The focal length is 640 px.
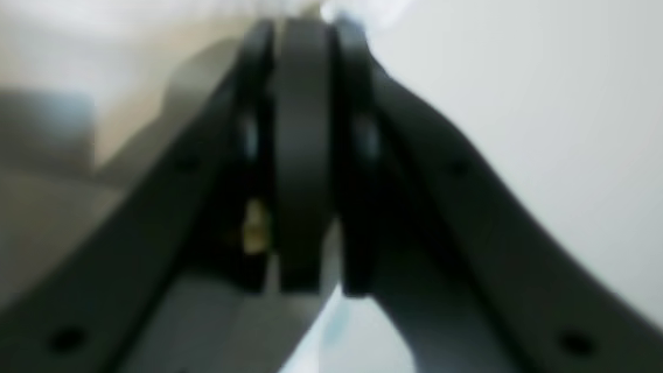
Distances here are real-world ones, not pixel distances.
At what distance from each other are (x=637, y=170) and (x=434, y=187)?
0.216m

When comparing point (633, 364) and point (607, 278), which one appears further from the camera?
point (607, 278)

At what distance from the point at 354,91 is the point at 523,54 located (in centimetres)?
15.1

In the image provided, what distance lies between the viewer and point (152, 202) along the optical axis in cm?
7.8

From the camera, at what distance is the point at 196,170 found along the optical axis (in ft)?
0.271

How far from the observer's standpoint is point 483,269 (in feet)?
0.224

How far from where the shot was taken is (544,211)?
0.250 m

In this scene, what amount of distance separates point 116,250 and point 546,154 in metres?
0.203

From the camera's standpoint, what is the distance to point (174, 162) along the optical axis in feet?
0.277

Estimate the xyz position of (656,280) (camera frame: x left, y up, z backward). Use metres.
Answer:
(-0.140, -0.040, -0.284)

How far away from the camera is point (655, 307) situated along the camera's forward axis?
0.943 feet

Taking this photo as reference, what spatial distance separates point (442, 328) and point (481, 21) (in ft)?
0.535

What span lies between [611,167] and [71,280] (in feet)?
0.776

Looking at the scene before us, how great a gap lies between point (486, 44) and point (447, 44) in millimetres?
16

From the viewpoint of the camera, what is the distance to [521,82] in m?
0.231

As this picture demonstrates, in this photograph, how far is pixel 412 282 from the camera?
8.8 centimetres

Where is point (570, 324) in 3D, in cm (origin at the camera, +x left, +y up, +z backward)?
(-2.2, -1.3, -6.2)

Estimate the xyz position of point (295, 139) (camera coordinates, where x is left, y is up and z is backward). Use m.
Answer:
(0.005, 0.007, -0.092)

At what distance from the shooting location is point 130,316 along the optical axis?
0.063 m
